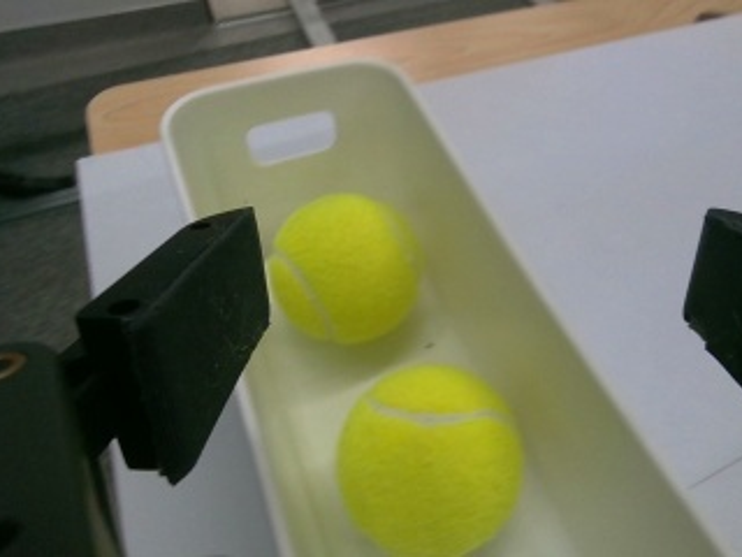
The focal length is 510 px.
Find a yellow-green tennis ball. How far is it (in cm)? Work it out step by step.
Position in the image: (430, 458)
Endpoints: (339, 461), (522, 461)
Apparent span = 522 - 339 = 183 px
Actual span ≈ 6.5 cm
Distance from the camera = focal length × actual span / apparent span = 510 × 6.5 / 183 = 18.1 cm
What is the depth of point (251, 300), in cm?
9.3
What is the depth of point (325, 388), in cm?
23.2
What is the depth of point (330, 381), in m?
0.23
